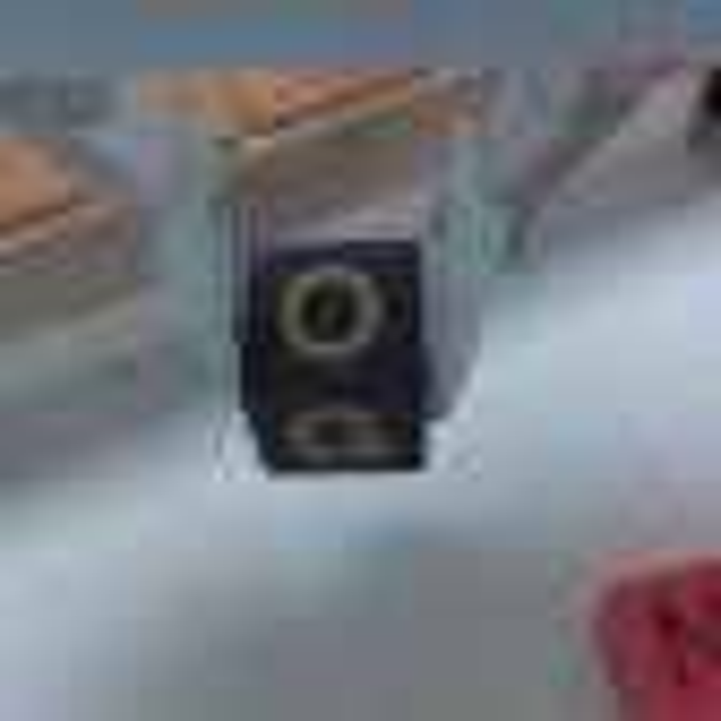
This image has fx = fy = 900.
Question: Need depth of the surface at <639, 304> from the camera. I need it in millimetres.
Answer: 297 mm.

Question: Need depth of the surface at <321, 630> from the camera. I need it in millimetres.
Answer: 257 mm.

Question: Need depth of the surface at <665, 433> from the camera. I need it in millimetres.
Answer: 275 mm.

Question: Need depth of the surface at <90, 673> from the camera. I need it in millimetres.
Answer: 259 mm.

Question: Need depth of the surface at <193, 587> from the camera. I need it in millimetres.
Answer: 268 mm.

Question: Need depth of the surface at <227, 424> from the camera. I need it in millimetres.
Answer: 292 mm.

